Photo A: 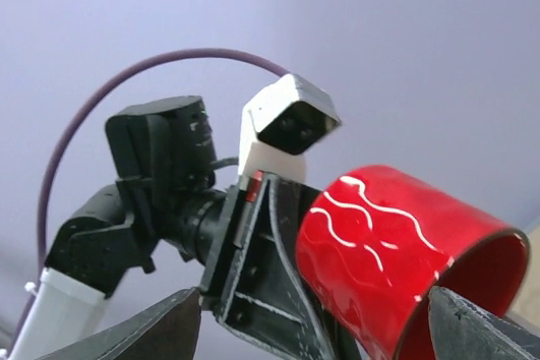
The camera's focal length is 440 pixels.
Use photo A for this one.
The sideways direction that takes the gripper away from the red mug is left.
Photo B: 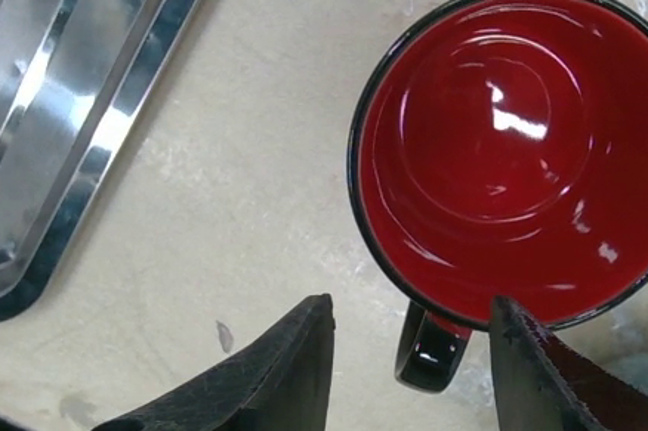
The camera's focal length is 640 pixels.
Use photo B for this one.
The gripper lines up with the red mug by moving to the right.
